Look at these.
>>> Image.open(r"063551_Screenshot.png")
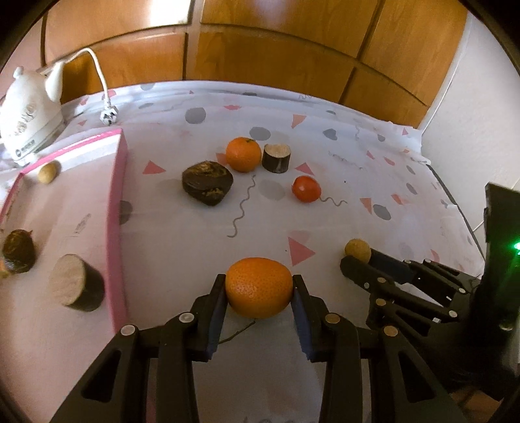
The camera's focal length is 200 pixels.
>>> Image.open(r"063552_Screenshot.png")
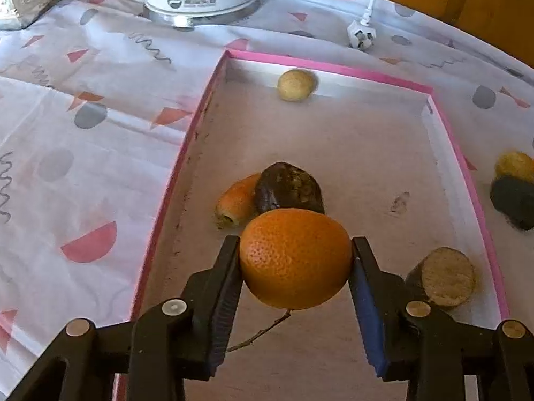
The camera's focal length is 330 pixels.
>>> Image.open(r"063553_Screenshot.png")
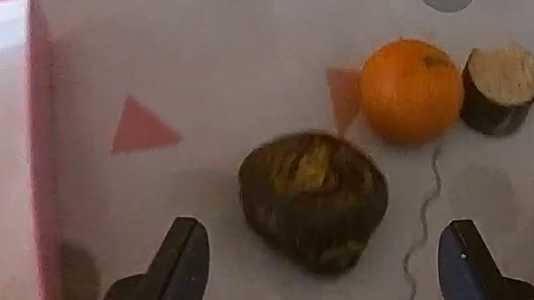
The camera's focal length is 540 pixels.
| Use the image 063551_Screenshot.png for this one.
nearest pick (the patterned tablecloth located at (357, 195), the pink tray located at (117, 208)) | the pink tray |
